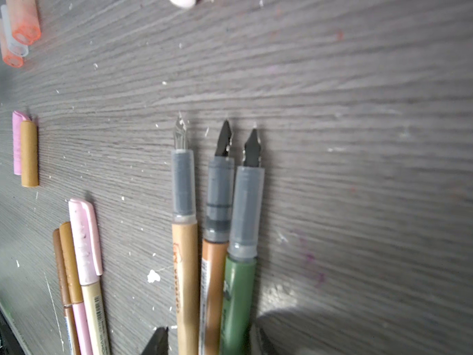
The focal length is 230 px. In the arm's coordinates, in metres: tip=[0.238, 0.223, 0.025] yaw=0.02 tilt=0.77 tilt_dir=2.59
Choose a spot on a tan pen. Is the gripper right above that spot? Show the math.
Tan pen: pixel (185, 222)
Going straight down, the gripper lands at: (215, 332)
Gap right in the picture ≈ -0.016 m
Gap up in the picture ≈ 0.042 m
Picture right, in the arm's axes = (cos(yaw), sin(yaw)) = (cos(0.02), sin(0.02)) = (1.000, 0.020)
Picture up, in the arm's axes = (-sin(yaw), cos(yaw)) = (-0.020, 1.000)
Move = gap right * picture right + gap up * picture up = -0.016 * (1.000, 0.020) + 0.042 * (-0.020, 1.000) = (-0.017, 0.042) m
Target = tip + move = (0.238, 0.223) + (-0.017, 0.042) = (0.221, 0.265) m
Distance to move = sqrt((-0.017)^2 + 0.042^2) = 0.045 m
Lined up (within 0.02 m)? 0.045 >= 0.02, so no
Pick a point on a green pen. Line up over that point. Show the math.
Green pen: pixel (249, 185)
Going straight down, the gripper lands at: (215, 332)
Gap right in the picture ≈ 0.015 m
Gap up in the picture ≈ 0.058 m
Picture right, in the arm's axes = (cos(yaw), sin(yaw)) = (cos(0.02), sin(0.02)) = (1.000, 0.020)
Picture up, in the arm's axes = (-sin(yaw), cos(yaw)) = (-0.020, 1.000)
Move = gap right * picture right + gap up * picture up = 0.015 * (1.000, 0.020) + 0.058 * (-0.020, 1.000) = (0.014, 0.058) m
Target = tip + move = (0.238, 0.223) + (0.014, 0.058) = (0.252, 0.281) m
Distance to move = sqrt(0.014^2 + 0.058^2) = 0.060 m
Already lined up (within 0.02 m)? 0.060 >= 0.02, so no
